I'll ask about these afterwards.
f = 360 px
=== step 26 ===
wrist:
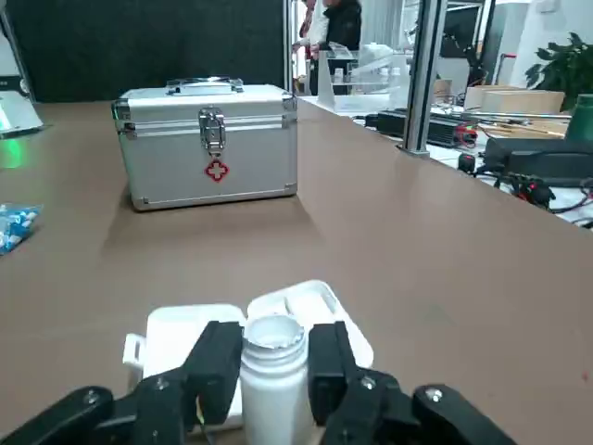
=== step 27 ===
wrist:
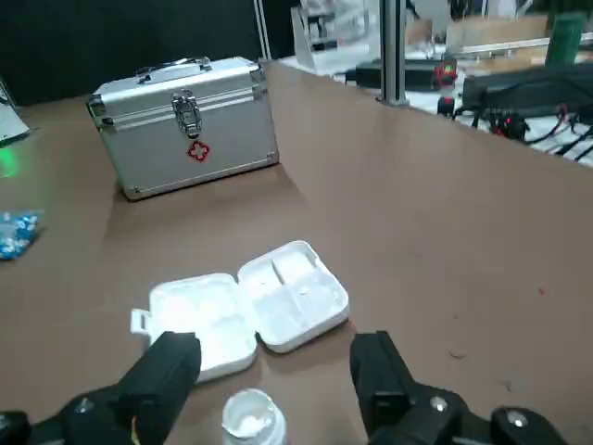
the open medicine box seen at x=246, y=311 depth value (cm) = 30
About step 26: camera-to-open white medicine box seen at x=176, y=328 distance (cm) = 28
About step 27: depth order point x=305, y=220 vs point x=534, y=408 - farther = point x=305, y=220
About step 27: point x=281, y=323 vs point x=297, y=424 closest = point x=297, y=424
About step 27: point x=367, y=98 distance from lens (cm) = 88
